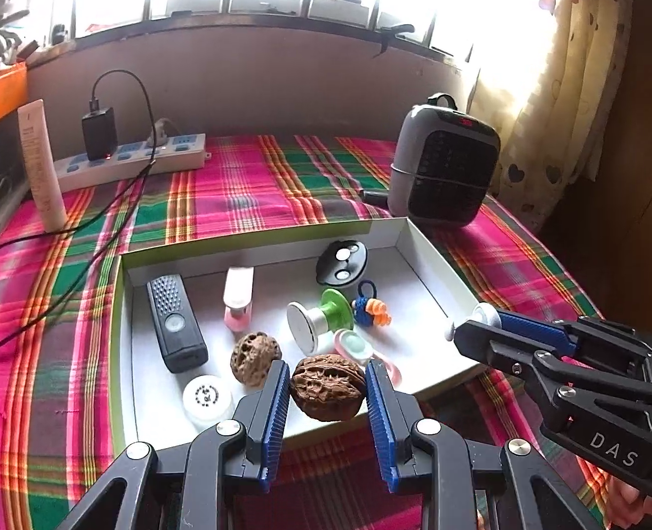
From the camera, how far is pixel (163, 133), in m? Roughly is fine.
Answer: 0.36 metres.
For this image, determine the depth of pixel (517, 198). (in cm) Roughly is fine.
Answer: 70 centimetres.
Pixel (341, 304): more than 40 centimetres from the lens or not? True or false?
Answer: False.
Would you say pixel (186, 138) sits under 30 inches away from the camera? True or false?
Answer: True.
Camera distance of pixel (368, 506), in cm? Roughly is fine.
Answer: 12 centimetres.
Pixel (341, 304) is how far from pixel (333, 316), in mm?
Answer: 9 millimetres.
